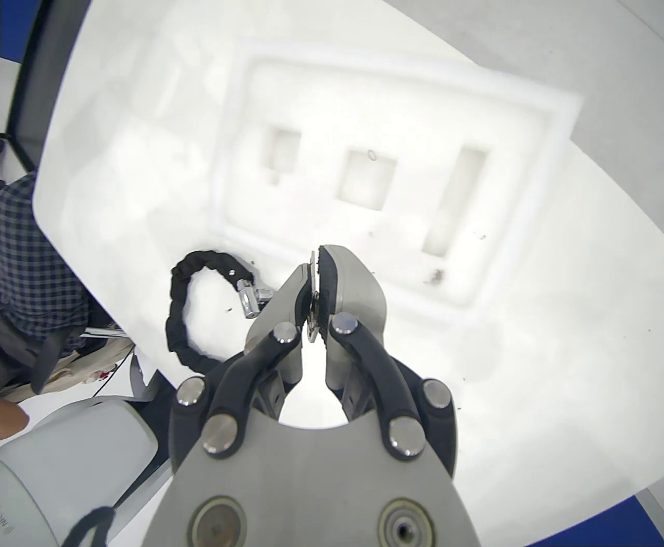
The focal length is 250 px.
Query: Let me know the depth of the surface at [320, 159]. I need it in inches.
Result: Depth: 9.6 inches.
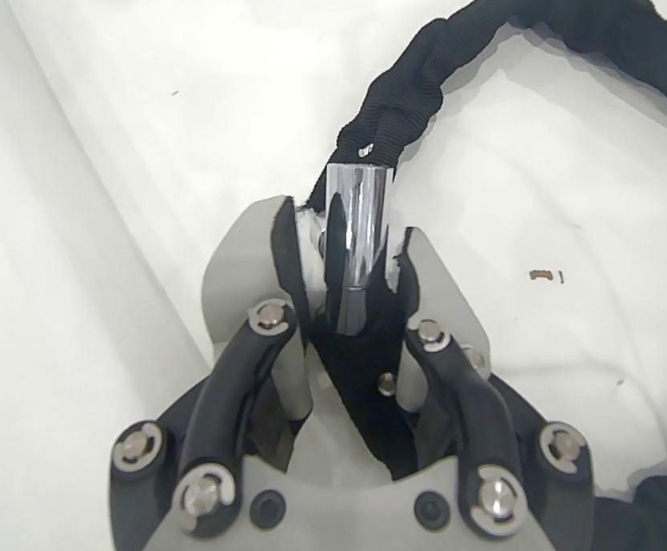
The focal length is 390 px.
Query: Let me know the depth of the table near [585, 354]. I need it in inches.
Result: Depth: 5.1 inches.
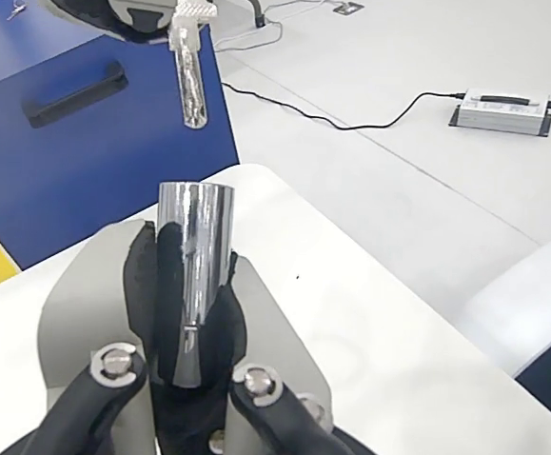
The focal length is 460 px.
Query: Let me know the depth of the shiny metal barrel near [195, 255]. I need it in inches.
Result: Depth: 4.2 inches.
